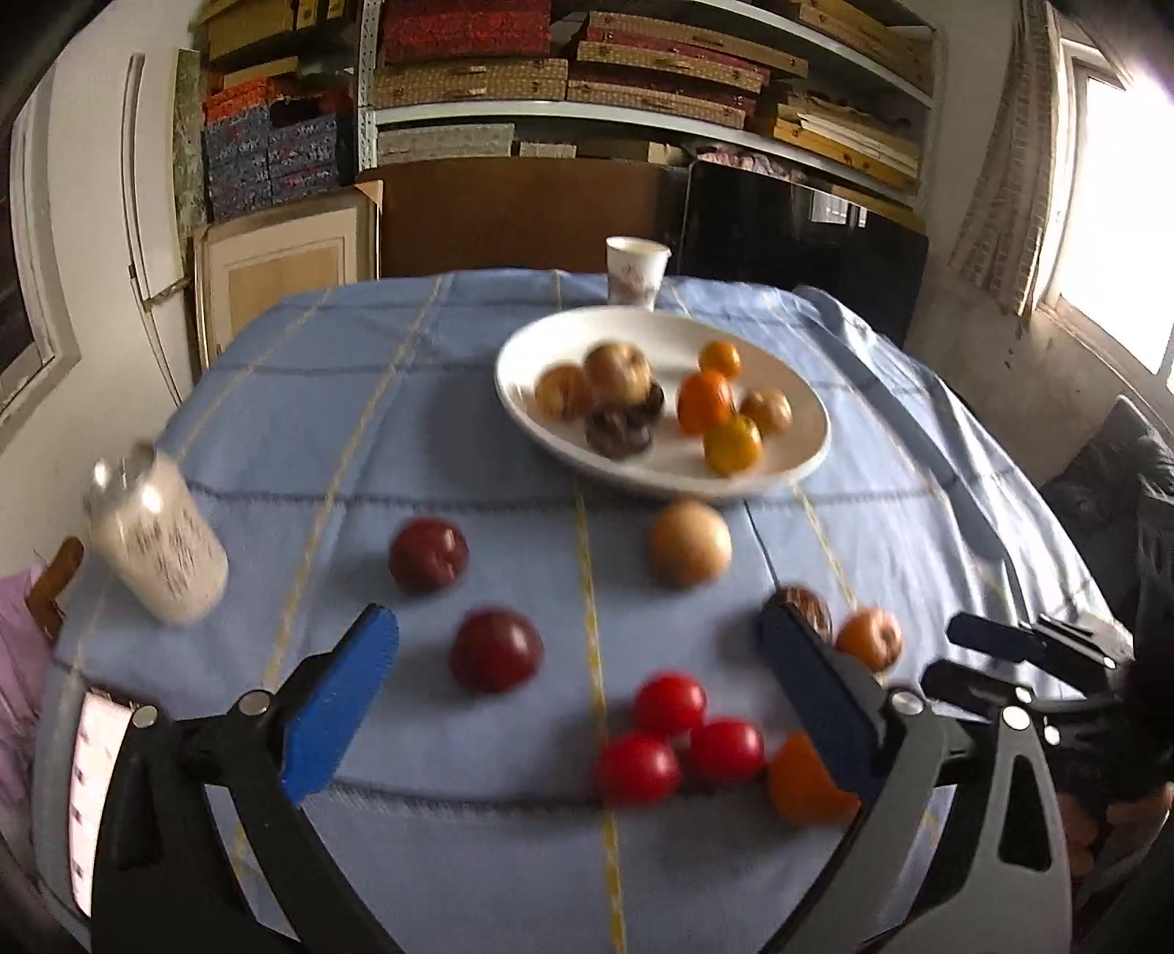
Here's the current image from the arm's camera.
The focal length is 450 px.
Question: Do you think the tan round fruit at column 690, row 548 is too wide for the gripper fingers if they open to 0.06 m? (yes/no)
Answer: no

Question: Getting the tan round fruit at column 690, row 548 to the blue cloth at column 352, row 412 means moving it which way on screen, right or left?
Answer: left

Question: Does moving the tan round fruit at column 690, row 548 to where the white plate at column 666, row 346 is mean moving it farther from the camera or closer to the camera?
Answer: farther

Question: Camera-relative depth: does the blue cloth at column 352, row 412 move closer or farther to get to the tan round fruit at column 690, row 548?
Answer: closer

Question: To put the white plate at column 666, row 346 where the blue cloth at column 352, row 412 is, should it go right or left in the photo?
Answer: left

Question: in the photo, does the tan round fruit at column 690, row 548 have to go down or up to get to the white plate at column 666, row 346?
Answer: up

